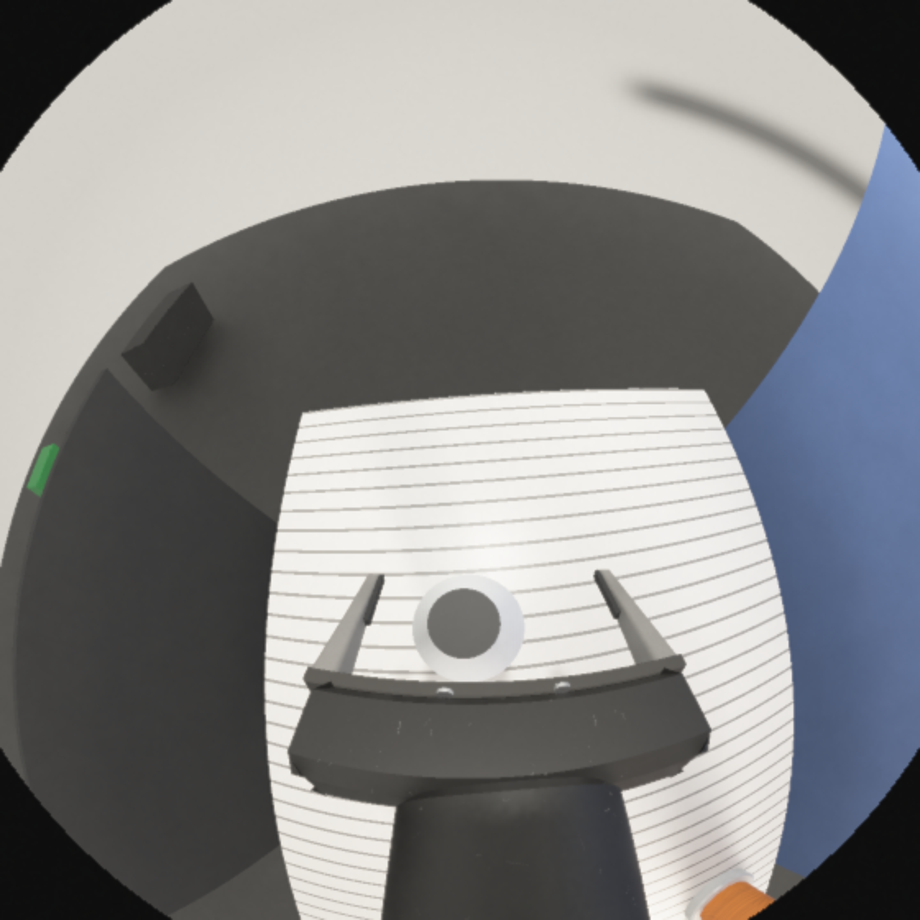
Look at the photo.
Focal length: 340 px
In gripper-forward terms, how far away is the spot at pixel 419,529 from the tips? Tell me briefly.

0.163 m in the pointing direction.

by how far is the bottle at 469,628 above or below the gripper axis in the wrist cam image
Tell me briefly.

That's 0.006 m down, gripper frame.

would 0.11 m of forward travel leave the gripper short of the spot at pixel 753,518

yes

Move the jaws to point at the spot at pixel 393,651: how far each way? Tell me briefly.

Adjust 0.075 m to the left and 0.149 m down.

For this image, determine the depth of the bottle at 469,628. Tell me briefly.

The bottle at 469,628 sits about 0.124 m away.

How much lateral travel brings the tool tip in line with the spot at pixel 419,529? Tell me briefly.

Close to 0.057 m to the left.

